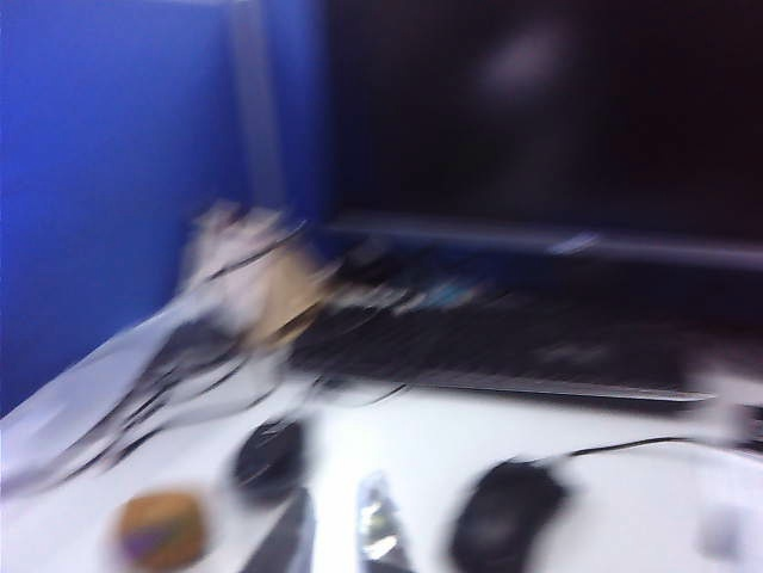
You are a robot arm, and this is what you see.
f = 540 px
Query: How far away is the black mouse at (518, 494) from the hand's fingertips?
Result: 32.5 cm
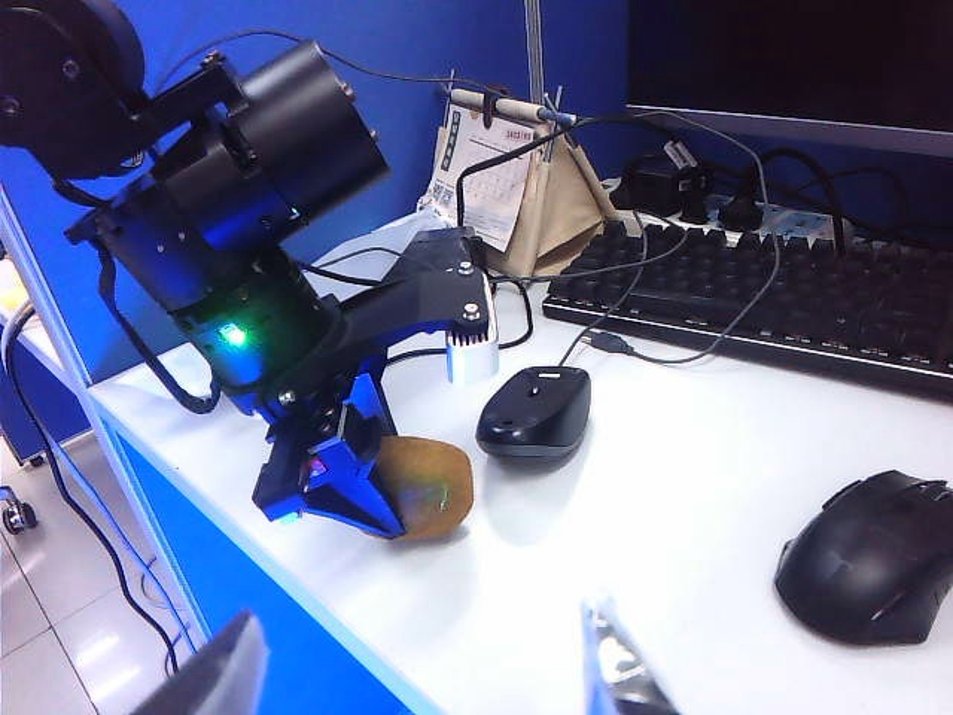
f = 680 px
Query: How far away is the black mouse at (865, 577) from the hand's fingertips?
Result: 27.7 cm
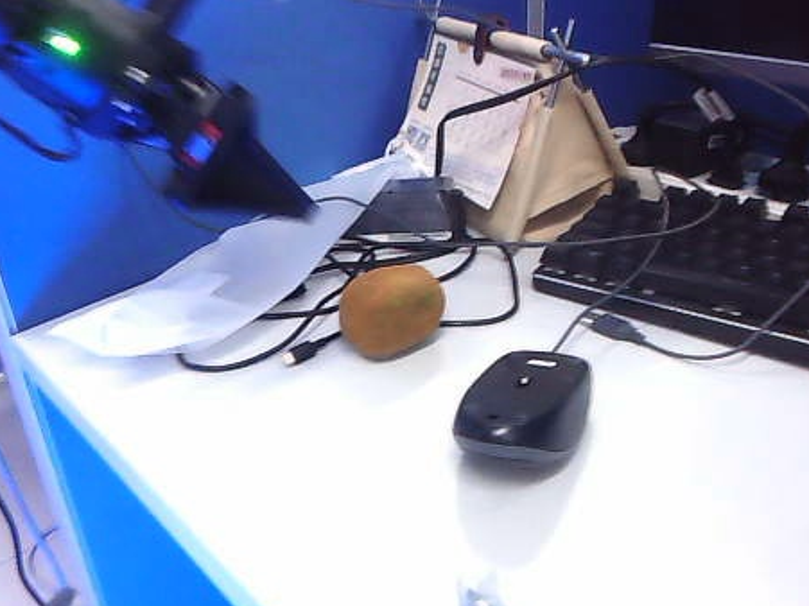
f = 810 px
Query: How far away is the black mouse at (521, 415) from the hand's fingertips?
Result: 31.9 cm
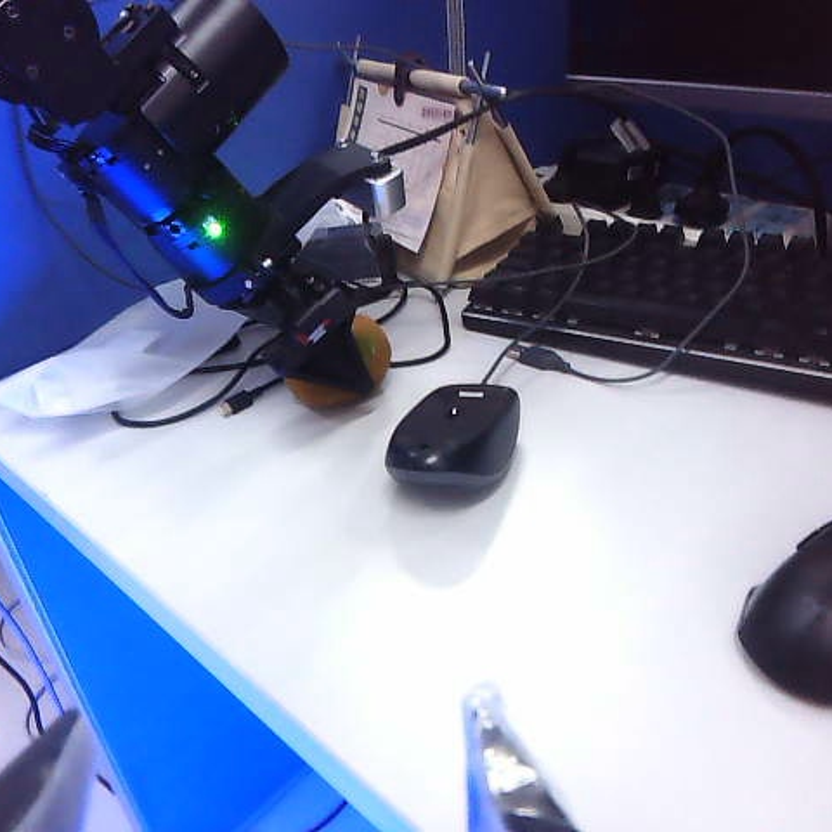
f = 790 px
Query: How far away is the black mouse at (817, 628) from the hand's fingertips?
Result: 27.9 cm
